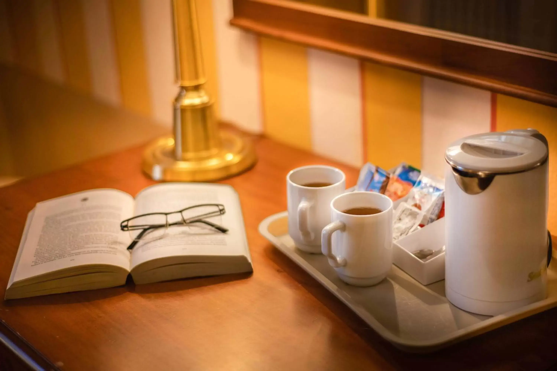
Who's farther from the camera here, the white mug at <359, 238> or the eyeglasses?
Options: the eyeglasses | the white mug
the eyeglasses
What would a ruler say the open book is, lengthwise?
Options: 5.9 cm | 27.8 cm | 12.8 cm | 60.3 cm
27.8 cm
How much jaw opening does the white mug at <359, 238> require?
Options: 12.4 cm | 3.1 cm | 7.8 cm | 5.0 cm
7.8 cm
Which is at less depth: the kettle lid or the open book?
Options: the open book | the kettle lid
the kettle lid
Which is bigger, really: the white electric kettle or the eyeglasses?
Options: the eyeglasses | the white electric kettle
the white electric kettle
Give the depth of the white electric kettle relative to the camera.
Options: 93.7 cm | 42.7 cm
93.7 cm
